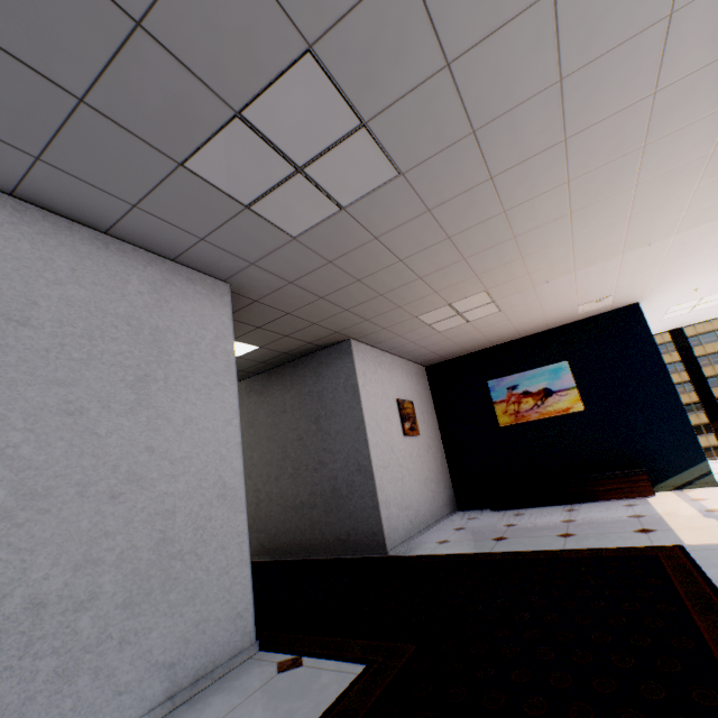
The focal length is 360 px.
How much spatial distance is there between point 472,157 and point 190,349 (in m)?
2.53

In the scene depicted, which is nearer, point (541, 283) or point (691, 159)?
point (691, 159)

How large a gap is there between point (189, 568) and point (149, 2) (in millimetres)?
2965

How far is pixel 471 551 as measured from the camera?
4.16 metres

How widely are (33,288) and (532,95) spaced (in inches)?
123

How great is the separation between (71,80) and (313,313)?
2.95 meters

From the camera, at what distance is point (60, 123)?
1798 millimetres

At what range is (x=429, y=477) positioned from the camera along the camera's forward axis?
252 inches

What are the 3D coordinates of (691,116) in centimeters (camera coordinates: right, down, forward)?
(226, -165, 244)

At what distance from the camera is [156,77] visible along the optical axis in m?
1.68

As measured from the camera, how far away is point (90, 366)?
223cm

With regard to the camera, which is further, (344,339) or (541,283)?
(344,339)

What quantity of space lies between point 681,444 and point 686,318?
12.4 ft

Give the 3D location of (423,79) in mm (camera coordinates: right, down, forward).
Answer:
(340, -1475, 1892)

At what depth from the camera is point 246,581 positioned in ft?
8.83

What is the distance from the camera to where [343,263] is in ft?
11.3

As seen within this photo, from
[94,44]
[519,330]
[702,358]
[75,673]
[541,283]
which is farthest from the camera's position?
[702,358]

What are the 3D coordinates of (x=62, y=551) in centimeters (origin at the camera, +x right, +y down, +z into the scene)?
(-154, 100, 187)

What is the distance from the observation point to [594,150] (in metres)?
2.59

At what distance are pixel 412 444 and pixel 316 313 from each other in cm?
308

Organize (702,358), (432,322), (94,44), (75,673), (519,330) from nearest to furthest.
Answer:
(94,44) → (75,673) → (432,322) → (519,330) → (702,358)

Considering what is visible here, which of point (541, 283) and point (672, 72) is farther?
point (541, 283)

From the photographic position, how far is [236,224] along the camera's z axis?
270 centimetres
